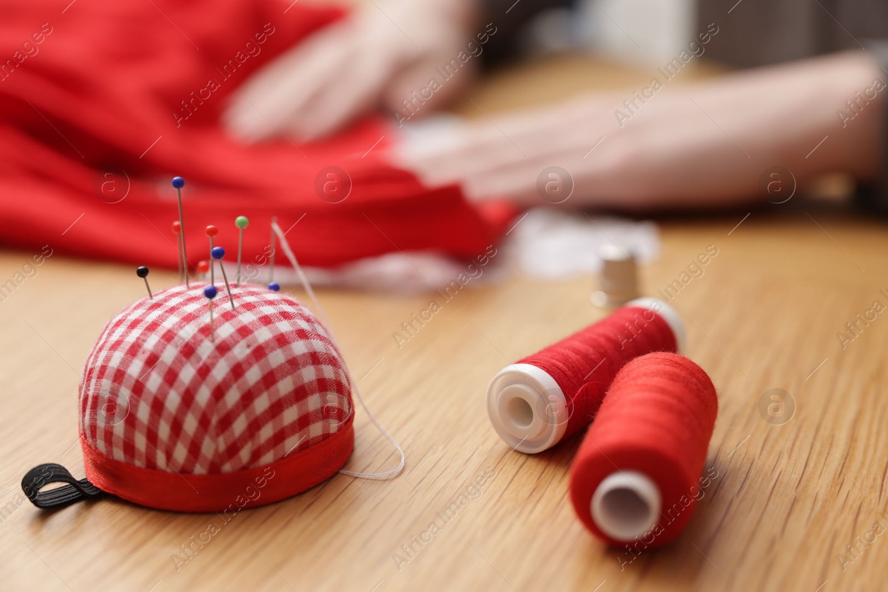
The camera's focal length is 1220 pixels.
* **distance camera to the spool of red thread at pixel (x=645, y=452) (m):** 0.26
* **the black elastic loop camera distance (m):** 0.29
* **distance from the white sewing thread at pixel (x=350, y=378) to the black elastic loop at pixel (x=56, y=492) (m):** 0.08
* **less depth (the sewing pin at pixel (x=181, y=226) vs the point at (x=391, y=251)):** sewing pin at pixel (x=181, y=226)
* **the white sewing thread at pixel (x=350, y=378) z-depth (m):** 0.31
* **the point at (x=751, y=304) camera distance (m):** 0.41
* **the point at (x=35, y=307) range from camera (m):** 0.40
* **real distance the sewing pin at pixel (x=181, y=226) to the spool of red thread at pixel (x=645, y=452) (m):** 0.13
